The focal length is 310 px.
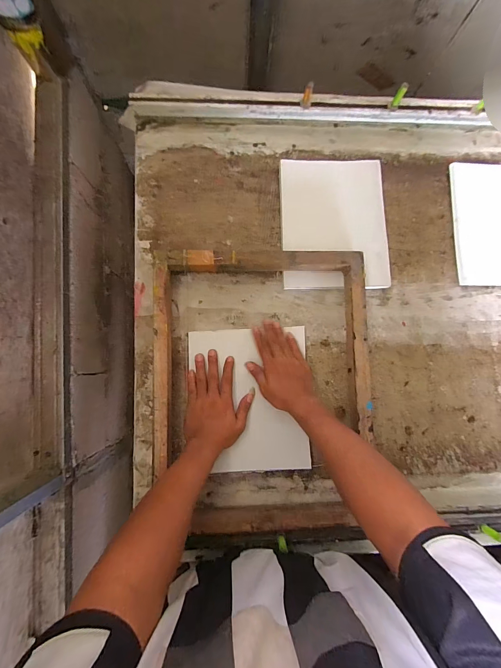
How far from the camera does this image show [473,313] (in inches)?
24.85

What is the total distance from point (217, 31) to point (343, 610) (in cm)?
120.5

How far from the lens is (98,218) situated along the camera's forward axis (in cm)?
97.3

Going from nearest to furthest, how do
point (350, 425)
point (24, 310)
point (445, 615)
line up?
point (445, 615) → point (350, 425) → point (24, 310)

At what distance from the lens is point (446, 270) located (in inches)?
25.23

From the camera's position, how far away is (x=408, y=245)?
25.26 inches

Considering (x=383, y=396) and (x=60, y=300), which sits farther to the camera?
(x=60, y=300)

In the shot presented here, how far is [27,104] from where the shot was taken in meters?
0.78

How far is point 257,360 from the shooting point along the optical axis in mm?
596

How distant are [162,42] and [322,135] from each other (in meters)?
0.60

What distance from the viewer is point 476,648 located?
223 mm

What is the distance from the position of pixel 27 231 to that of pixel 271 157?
24.15 inches

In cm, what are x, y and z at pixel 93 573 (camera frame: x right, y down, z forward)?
(-16.4, 25.1, 32.2)

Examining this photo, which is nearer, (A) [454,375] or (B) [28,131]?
(A) [454,375]

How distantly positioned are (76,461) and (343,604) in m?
0.73

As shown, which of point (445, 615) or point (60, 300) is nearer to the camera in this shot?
point (445, 615)

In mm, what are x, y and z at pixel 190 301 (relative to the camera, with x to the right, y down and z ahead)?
(-121, -65, 615)

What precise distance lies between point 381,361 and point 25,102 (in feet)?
3.48

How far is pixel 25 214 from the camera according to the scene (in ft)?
2.47

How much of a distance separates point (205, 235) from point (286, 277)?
188 mm

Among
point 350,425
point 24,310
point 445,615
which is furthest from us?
point 24,310

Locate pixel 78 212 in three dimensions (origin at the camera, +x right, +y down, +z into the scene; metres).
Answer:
(-0.481, -0.340, 0.857)

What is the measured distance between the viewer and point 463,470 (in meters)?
0.60
